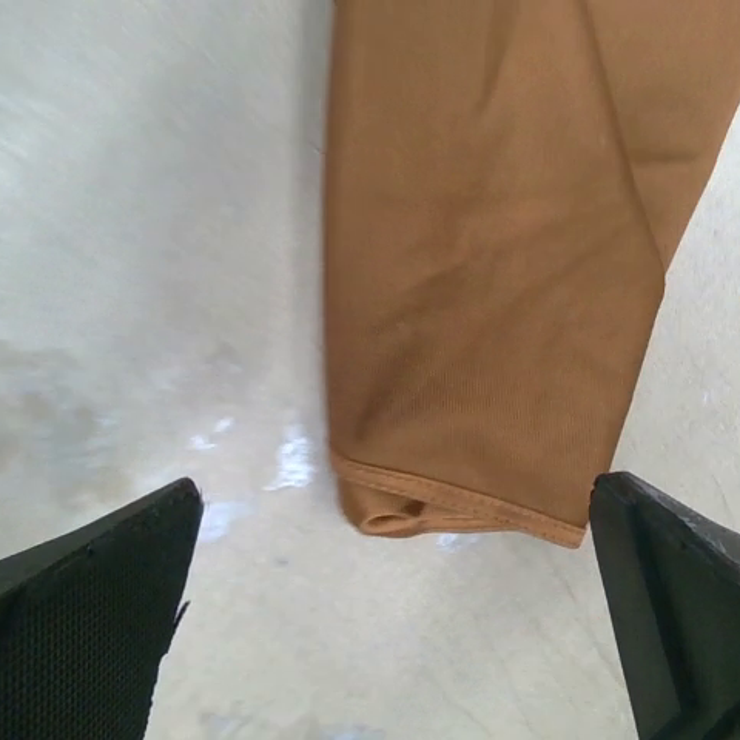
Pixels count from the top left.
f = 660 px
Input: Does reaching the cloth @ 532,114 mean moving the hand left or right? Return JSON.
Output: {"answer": "right"}
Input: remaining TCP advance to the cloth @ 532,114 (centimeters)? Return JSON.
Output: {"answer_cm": 10.3}
